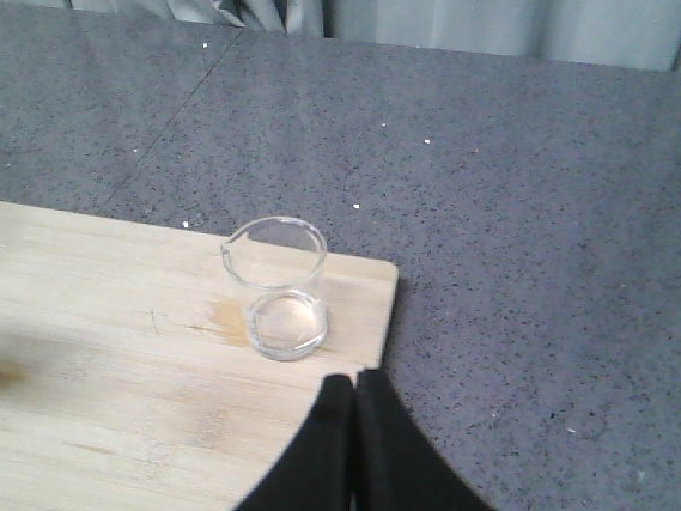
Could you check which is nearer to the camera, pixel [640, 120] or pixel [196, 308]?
Pixel [196, 308]
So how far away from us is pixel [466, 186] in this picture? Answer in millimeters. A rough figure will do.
Roughly 436 millimetres
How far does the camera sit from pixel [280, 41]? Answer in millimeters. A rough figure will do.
Roughly 605 millimetres
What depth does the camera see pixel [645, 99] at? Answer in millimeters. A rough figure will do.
Roughly 519 millimetres
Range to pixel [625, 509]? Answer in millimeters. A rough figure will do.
Roughly 266 millimetres
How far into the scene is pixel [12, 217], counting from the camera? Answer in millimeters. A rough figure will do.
Roughly 389 millimetres
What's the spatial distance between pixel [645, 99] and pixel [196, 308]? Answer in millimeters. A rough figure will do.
Roughly 434 millimetres
